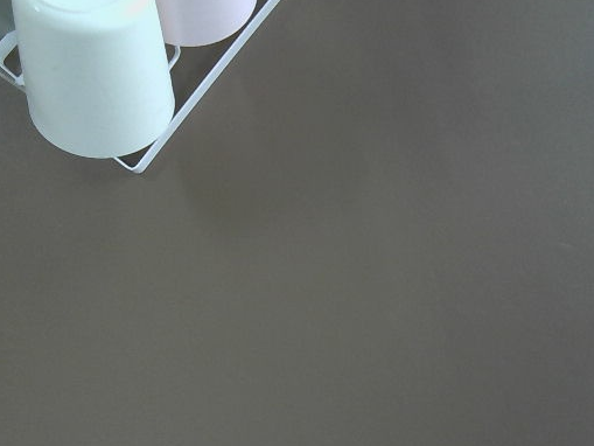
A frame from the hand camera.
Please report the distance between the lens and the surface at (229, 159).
Roughly 0.379 m.

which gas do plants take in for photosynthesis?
Carbon dioxide

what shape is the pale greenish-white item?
It's roughly cylindrical, with rounded edges at the bottom end.

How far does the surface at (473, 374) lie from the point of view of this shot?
The camera is 0.366 m from the surface at (473, 374).

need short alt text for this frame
Two pale cups and a white wire rack at the top left of a plain dark grey-brown surface.

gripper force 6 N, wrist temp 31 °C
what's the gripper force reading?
6 N

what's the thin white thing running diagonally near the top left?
It's part of a white wire rack.

